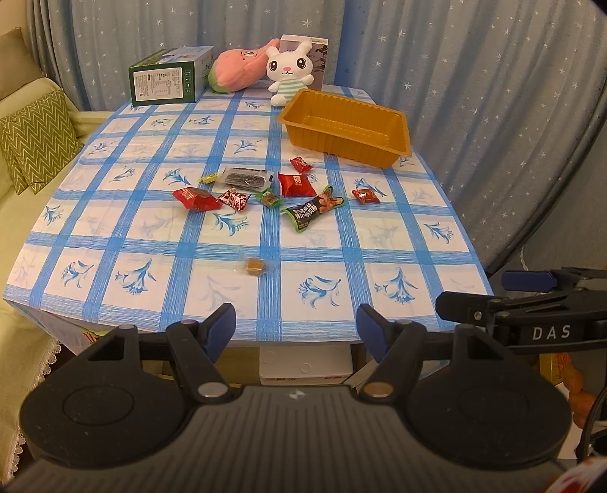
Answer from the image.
[request] I'd like the distance from the camera to the spot at (258, 153).
(A) 37.0 cm (B) 82.5 cm (C) 55.2 cm (D) 123.1 cm
[reply] C
[request] Please determine whether the empty orange tray at pixel (347, 125) is closer to the camera than the red candy at pixel (196, 198).
(A) No (B) Yes
[reply] A
[request] Not the pixel distance, the real one: how far is the pink plush at pixel (237, 70) from the white bunny plush at pixel (290, 72)?
(A) 28.5 cm (B) 16.6 cm (C) 49.0 cm
[reply] B
[request] Give the 3D distance separating the green box at pixel (169, 80) and the brown candy at pixel (254, 264).
(A) 62.2 cm (B) 124.3 cm (C) 31.1 cm (D) 248.6 cm
[reply] A
